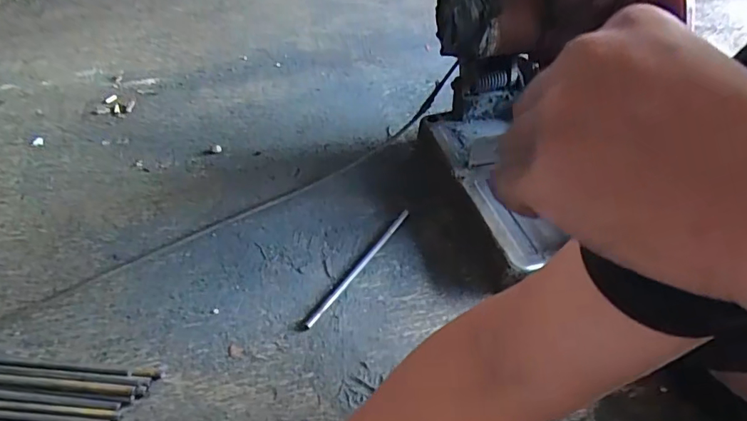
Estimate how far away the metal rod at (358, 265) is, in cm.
81.4
